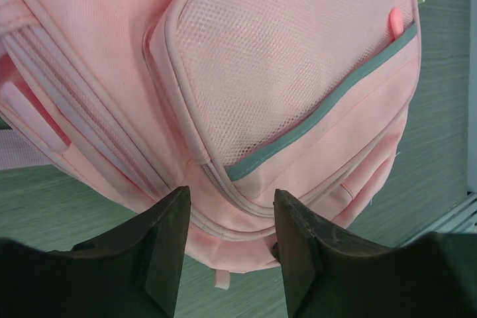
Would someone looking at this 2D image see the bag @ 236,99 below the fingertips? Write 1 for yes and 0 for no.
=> 0.
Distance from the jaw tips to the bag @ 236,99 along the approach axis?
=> 3.5 centimeters.
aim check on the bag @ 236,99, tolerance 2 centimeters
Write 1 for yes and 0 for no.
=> 0
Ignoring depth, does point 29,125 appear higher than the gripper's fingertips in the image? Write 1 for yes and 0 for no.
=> 1.
